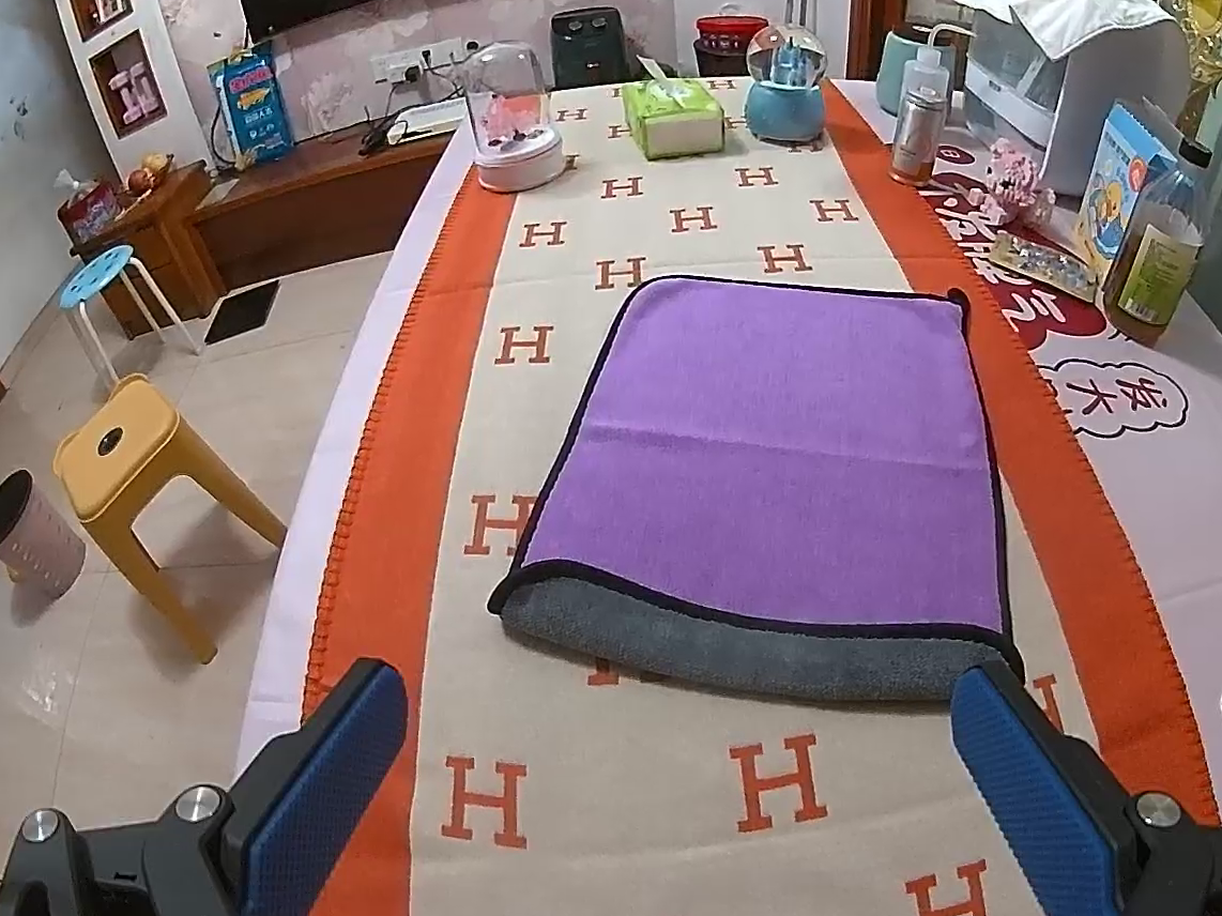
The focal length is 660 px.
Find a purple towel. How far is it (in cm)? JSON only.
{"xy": [774, 457], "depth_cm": 42.4}
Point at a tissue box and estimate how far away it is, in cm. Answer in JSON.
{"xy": [673, 115], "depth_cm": 67.1}
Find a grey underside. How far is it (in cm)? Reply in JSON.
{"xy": [583, 616], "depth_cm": 34.0}
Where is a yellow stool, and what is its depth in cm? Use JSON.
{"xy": [132, 447], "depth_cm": 90.4}
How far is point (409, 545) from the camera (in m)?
0.398
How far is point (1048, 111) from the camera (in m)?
0.579
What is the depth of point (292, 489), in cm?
140.1
